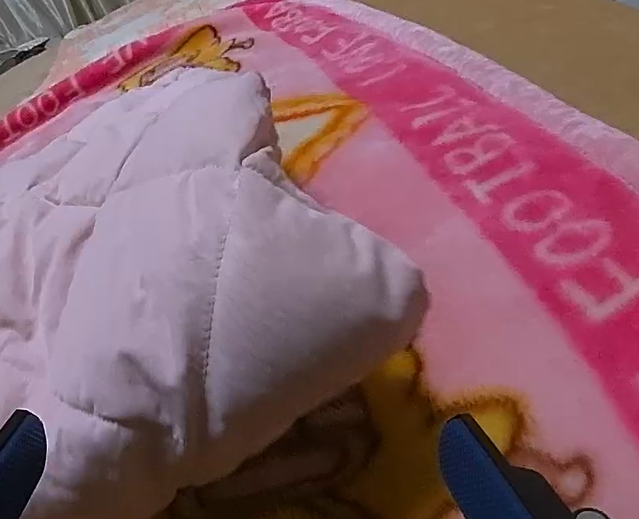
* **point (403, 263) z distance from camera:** 0.12 m
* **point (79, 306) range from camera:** 0.14 m
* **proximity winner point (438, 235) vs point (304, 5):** Point (438, 235)
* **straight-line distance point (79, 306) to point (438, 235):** 0.18 m
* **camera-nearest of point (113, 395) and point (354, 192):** Point (113, 395)
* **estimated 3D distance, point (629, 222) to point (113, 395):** 0.25 m
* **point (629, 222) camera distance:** 0.22 m
